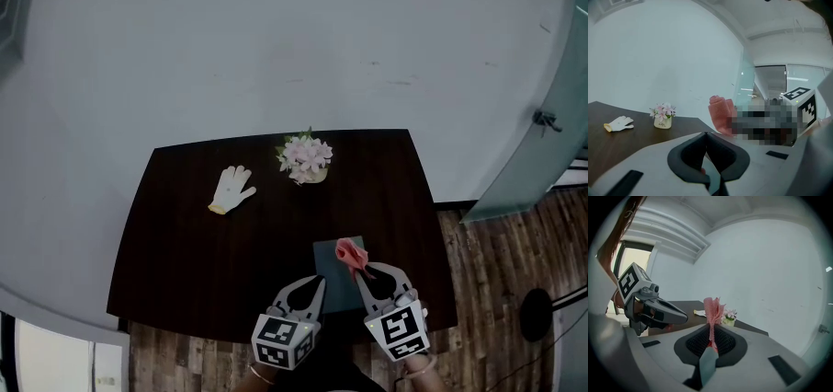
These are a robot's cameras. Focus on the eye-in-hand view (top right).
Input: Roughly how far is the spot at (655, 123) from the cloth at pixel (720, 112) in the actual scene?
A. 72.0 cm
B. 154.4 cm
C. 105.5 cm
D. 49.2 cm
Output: D.
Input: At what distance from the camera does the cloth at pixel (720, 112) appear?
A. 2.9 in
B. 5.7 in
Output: B.
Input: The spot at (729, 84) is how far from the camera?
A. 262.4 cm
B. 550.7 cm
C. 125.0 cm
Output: C.
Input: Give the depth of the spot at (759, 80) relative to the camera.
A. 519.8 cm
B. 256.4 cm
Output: B.
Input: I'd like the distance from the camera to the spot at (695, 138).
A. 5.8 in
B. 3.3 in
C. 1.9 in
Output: B.
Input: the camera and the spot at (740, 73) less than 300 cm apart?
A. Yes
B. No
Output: A.
